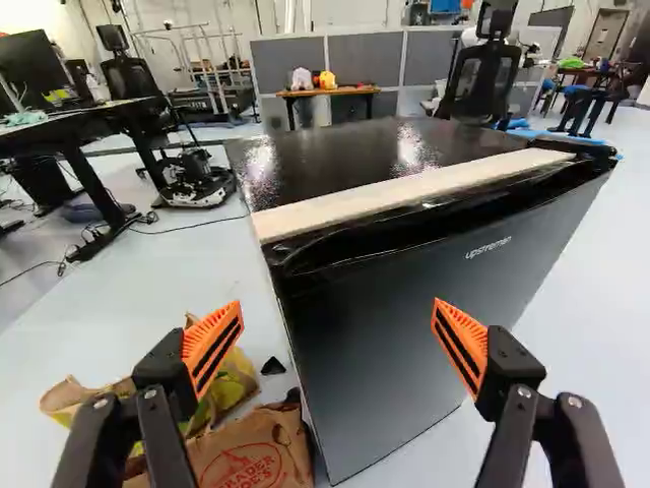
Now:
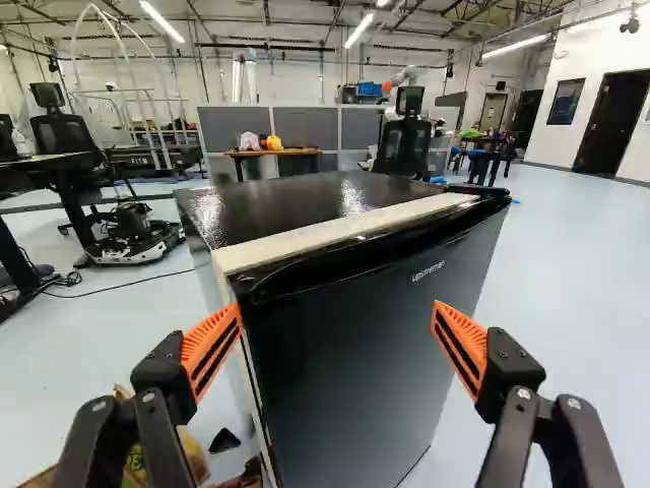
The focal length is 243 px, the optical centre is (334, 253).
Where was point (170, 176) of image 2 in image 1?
[226, 120]
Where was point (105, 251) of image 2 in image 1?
[175, 194]
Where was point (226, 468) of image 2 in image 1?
[274, 390]
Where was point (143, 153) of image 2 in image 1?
[202, 96]
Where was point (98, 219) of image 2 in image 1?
[167, 163]
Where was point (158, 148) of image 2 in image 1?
[215, 91]
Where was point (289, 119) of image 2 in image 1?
[346, 50]
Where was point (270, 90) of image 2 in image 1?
[326, 15]
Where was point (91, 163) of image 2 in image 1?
[157, 108]
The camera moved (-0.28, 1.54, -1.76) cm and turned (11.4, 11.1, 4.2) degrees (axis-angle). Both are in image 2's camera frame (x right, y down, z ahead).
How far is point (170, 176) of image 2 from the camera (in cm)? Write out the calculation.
In image 1: (226, 120)
Lens distortion: small
Without the rotation = (226, 120) rotated by (-11.4, -11.1, -4.2) degrees = (168, 176)
Disparity in x = 168 - 170 = -2 px, too small to triangulate
Estimated depth ~ 457.3 cm
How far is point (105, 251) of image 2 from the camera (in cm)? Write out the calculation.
In image 1: (175, 194)
Lens distortion: small
Without the rotation = (175, 194) rotated by (-11.4, -11.1, -4.2) degrees = (100, 253)
Disparity in x = 100 - 105 = -5 px, too small to triangulate
Estimated depth ~ 171.1 cm
